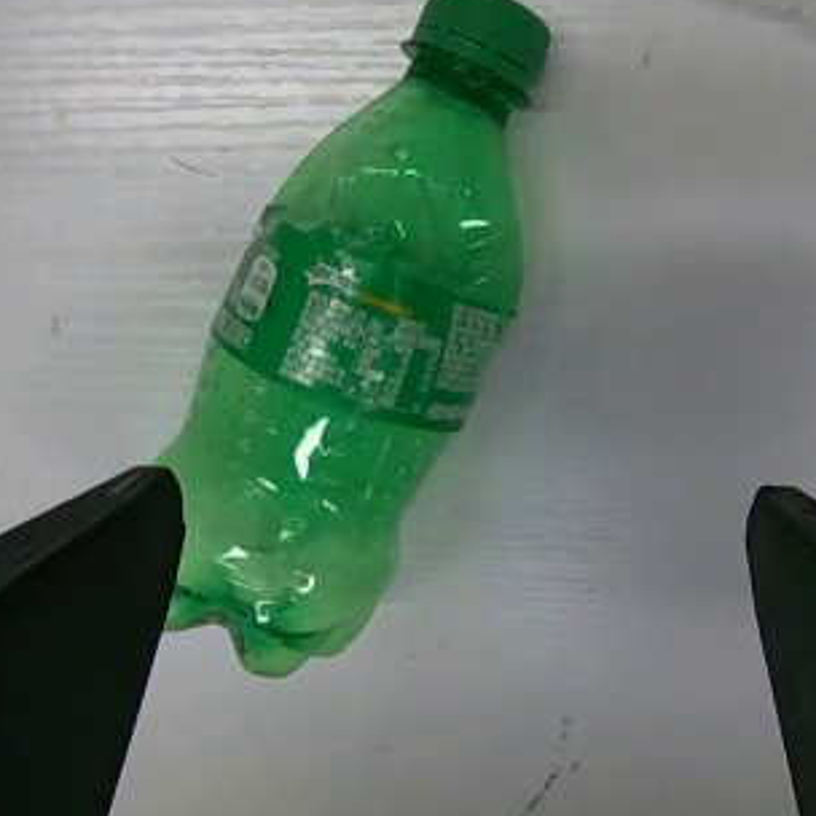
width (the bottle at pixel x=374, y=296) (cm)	5.8
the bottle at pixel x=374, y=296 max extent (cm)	15.1
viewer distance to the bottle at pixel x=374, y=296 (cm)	21.6
